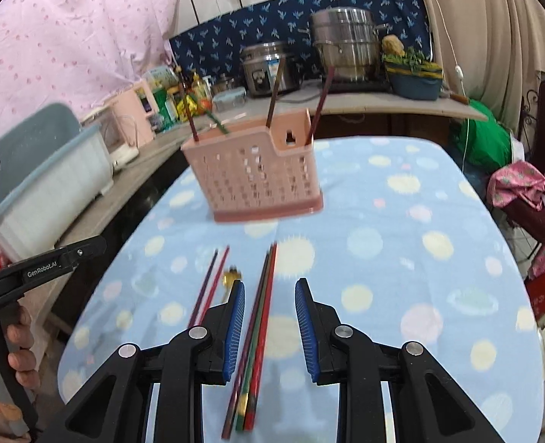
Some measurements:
camera depth of the rice cooker at pixel (x=268, y=68) - 86 centimetres.
spatial distance the steel steamer pot at pixel (x=346, y=43) to the rice cooker at pixel (x=268, y=68) - 35 centimetres.
proximity winner pixel (x=427, y=116) vs pixel (x=293, y=427) - Pixel (x=293, y=427).
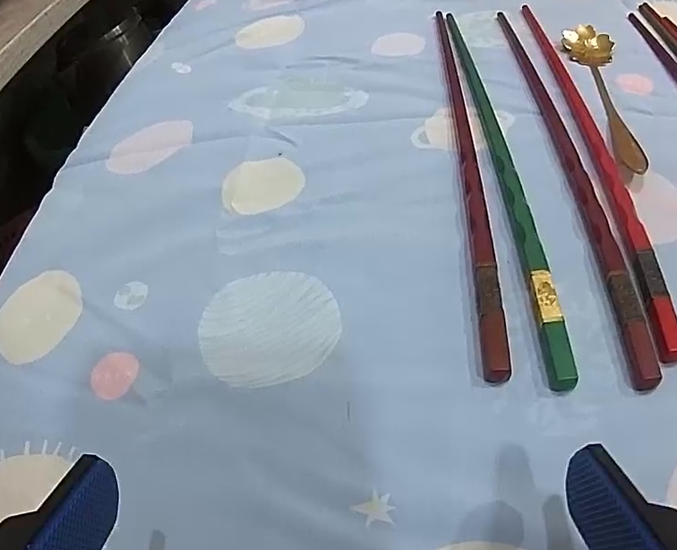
camera depth of the blue patterned tablecloth at pixel (x=292, y=211) - 21 centimetres.
spatial distance pixel (x=87, y=286) to the blue patterned tablecloth at pixel (x=292, y=211) - 9 centimetres.
proximity winner the small gold flower-shaped spoon at pixel (x=600, y=88) vs pixel (x=203, y=123) - The small gold flower-shaped spoon at pixel (x=600, y=88).
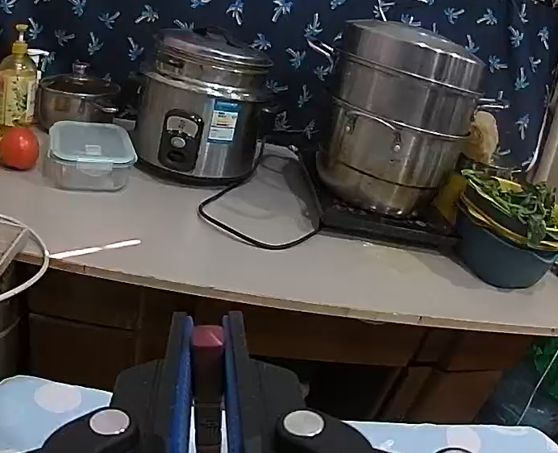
camera depth of pixel (x=65, y=349) - 81 centimetres.
spatial distance pixel (x=65, y=349) to pixel (x=61, y=314) - 8 centimetres.
proximity winner pixel (x=359, y=335) vs pixel (x=331, y=435) - Pixel (x=331, y=435).
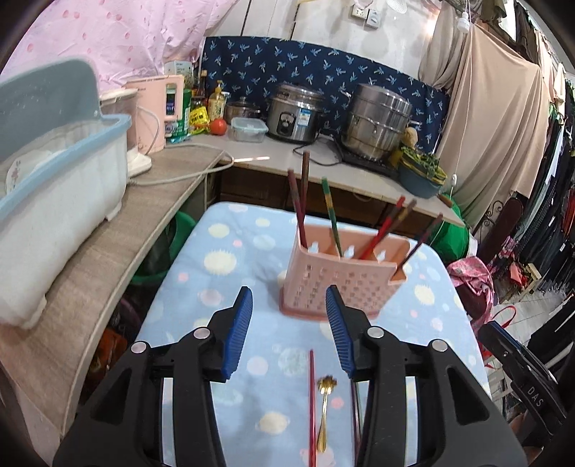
camera depth of pixel (x=409, y=371) - 6 centimetres.
spatial distance pixel (x=375, y=96) to pixel (x=409, y=371) - 94 centimetres.
proximity winner pixel (x=363, y=282) vs pixel (x=418, y=173) - Pixel (x=363, y=282).
